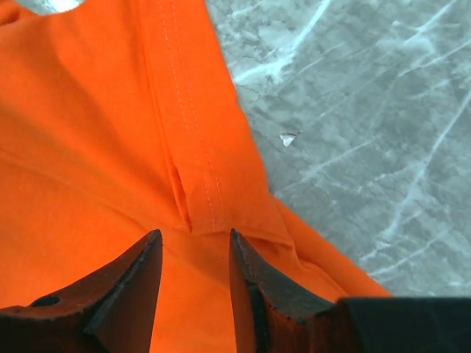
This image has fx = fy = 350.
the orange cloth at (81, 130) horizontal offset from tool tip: left by 0.059 m
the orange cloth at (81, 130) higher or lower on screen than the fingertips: higher
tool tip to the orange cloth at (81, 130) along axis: 0.056 m
